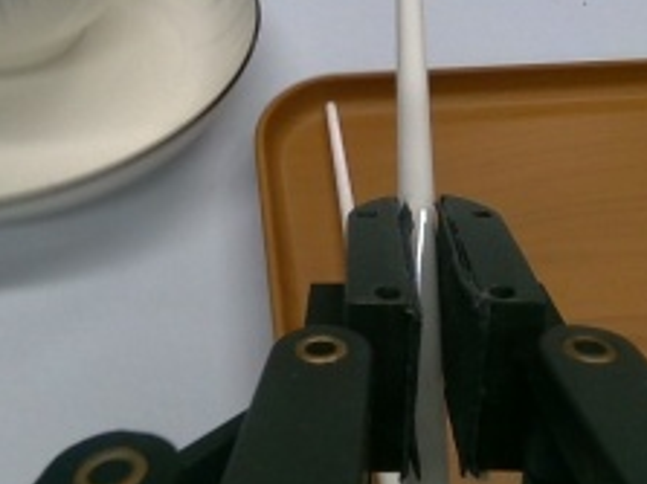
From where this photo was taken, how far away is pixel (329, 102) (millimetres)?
237 mm
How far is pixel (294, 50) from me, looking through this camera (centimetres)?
26.5 cm
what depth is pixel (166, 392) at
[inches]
6.9 in
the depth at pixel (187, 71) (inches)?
9.5 in
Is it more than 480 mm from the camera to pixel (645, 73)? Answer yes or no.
no
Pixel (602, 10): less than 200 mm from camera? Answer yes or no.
no
